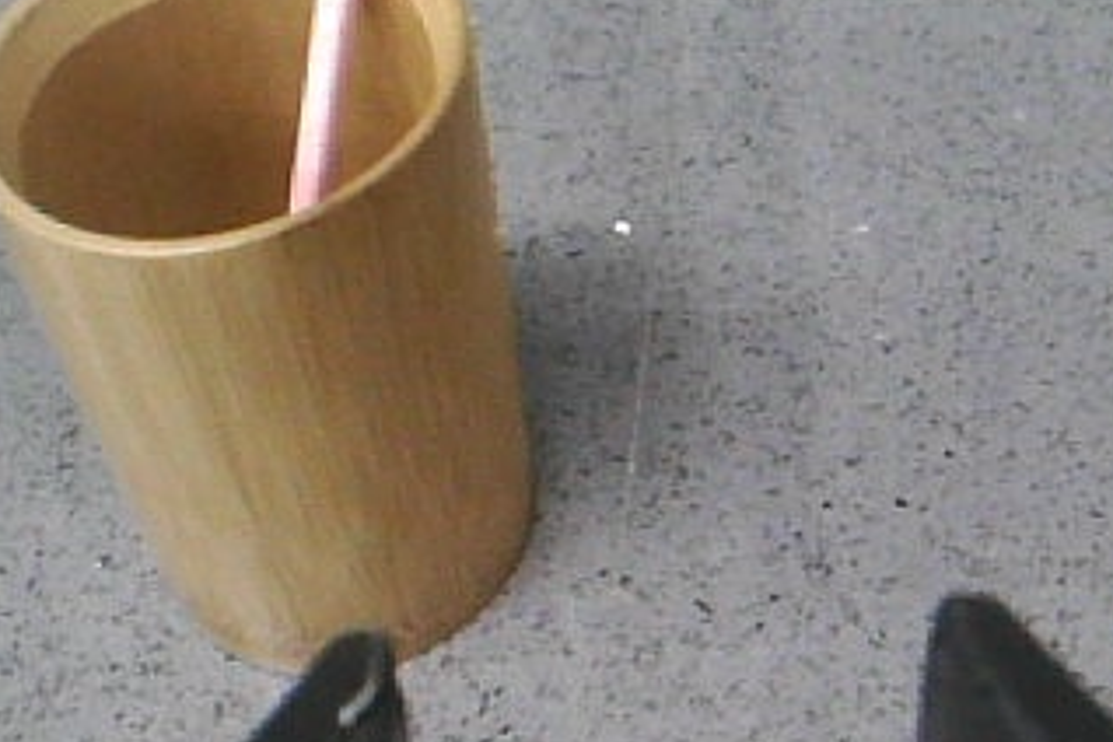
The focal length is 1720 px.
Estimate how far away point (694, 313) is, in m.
0.406
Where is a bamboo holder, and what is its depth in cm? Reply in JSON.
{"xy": [299, 383], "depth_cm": 26.9}
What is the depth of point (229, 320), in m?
0.255
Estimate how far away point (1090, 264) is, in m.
0.413
